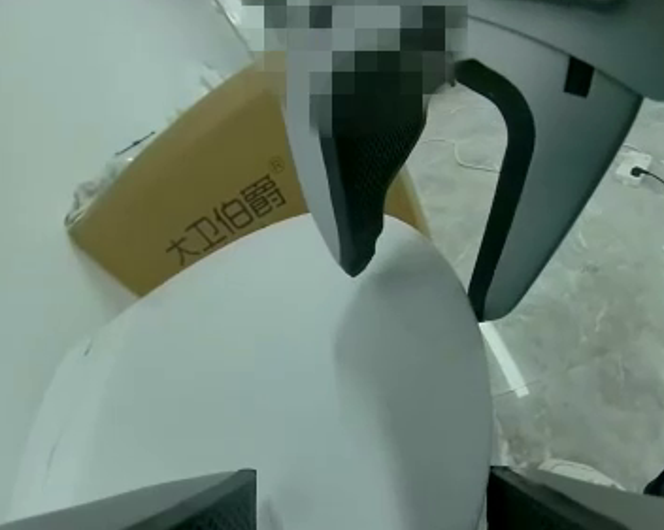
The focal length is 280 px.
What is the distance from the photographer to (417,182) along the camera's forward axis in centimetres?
117.2

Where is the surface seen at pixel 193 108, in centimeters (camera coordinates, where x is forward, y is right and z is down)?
(52.1, -26.6, -30.5)

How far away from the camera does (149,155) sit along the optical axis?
0.567 m

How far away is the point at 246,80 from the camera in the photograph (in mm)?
497

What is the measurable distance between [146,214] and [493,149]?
1282 millimetres

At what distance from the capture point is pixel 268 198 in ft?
2.063

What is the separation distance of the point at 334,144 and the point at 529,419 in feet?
1.903

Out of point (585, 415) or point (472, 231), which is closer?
point (585, 415)

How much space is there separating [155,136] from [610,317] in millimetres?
1034

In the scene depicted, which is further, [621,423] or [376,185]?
[621,423]

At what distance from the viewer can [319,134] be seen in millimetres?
104

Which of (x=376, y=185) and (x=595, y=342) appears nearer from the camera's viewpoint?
(x=376, y=185)

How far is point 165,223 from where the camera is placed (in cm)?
65.6

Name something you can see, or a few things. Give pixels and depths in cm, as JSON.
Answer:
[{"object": "cardboard box", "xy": [215, 210], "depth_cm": 64.0}]

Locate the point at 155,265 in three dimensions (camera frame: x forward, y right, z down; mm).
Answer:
(726, -468, -15)

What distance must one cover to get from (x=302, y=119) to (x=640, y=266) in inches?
33.12

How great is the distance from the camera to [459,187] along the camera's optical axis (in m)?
1.026

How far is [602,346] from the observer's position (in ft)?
1.367
